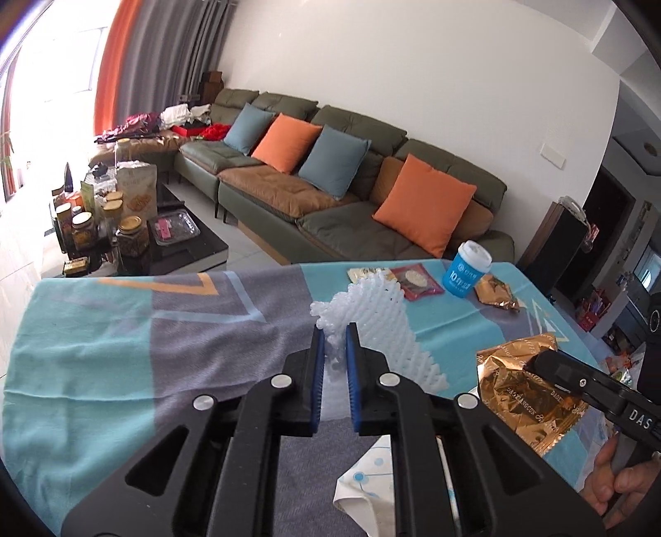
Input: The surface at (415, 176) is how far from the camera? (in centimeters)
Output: Roughly 122.2 cm.
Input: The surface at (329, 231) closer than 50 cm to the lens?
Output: no
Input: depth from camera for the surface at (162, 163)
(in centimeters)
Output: 166.6 cm or so.
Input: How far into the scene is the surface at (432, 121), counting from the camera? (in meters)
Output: 1.408 m from the camera.
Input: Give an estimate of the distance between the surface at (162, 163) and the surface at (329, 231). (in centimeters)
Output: Close to 170.8 cm.
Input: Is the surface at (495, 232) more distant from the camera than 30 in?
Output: yes
